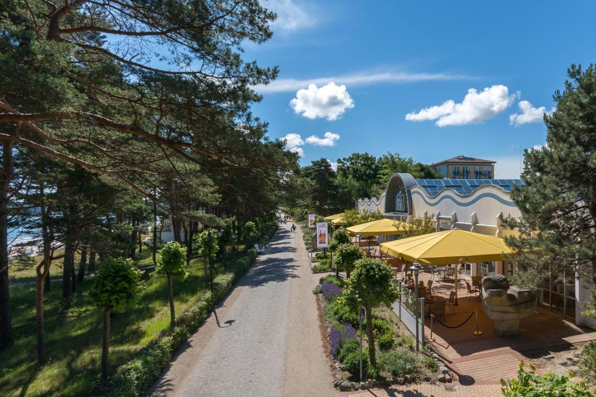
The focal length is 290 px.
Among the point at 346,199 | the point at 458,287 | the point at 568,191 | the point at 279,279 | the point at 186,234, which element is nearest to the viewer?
the point at 568,191

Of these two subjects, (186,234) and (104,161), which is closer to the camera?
(104,161)

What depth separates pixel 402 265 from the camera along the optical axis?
1507 cm

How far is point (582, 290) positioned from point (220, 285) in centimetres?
1292

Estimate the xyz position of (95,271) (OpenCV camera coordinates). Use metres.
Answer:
(-5.23, 1.89, 7.54)

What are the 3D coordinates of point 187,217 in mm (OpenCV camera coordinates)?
(-4126, 712, 10914)

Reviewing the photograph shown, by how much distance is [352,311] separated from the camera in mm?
6676

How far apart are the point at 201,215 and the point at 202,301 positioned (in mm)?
3509

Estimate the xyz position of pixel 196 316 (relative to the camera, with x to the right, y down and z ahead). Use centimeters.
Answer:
(-371, 429, 1066)

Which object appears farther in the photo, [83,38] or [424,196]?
[424,196]

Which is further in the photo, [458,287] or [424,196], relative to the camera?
[424,196]

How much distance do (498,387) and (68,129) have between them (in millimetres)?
11823

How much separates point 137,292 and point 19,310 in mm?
12944

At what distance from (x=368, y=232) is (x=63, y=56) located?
1296 centimetres

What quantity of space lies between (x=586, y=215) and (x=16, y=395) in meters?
13.6

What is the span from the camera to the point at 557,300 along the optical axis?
29.9 ft

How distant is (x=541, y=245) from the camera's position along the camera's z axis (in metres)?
6.33

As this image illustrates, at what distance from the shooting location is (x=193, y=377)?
726cm

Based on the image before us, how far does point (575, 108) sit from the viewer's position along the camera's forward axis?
588 centimetres

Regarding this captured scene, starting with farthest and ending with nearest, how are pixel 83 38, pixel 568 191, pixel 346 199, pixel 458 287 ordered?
pixel 346 199 > pixel 458 287 > pixel 83 38 > pixel 568 191

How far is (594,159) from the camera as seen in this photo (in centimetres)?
540

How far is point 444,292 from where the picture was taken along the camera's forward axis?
37.9 ft

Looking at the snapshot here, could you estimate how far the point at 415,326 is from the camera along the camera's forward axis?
7.90 metres
